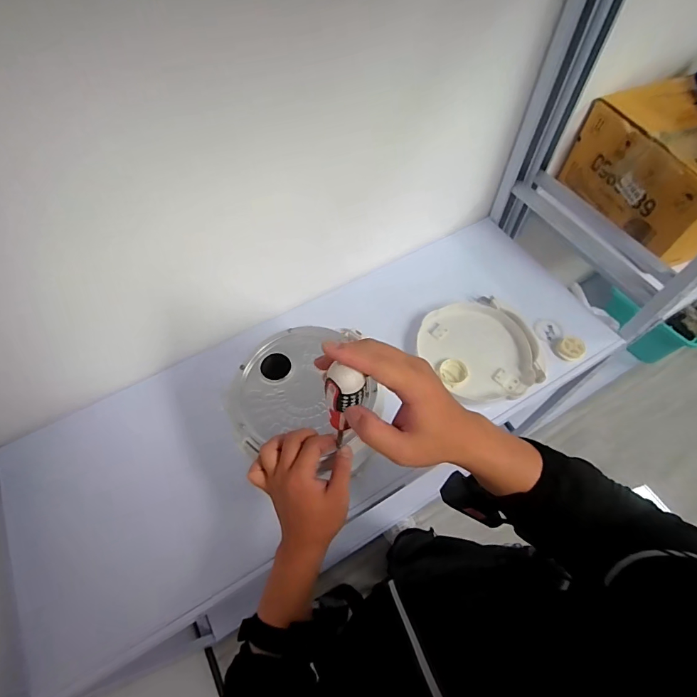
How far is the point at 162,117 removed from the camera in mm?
654

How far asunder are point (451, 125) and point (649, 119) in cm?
47.4

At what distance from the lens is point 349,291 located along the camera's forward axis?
1027 mm

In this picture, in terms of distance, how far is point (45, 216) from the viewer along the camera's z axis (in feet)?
2.035

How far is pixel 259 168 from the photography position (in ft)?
2.432

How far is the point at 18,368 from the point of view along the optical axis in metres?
0.651

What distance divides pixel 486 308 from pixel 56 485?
821 mm

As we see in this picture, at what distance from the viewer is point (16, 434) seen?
0.670 meters

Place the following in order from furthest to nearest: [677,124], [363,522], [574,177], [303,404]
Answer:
[363,522] > [574,177] > [677,124] > [303,404]

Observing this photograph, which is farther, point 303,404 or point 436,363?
point 436,363

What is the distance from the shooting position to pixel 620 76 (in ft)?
2.965

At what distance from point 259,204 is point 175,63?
0.789 ft

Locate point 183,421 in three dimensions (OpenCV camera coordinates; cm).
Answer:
(-28.6, 12.7, 69.8)

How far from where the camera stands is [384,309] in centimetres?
105.3

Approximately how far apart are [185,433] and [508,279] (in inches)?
30.84

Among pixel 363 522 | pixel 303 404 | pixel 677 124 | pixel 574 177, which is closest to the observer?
pixel 303 404

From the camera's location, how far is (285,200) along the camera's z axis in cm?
77.0

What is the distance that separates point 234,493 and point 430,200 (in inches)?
27.85

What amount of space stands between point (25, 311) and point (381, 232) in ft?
2.182

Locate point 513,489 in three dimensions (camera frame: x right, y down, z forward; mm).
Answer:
(150, 129, 367)

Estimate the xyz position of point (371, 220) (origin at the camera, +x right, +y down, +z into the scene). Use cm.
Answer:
(4.9, -27.1, 85.2)

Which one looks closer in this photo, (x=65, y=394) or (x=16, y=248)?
(x=16, y=248)

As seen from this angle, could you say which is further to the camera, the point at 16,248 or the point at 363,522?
the point at 363,522
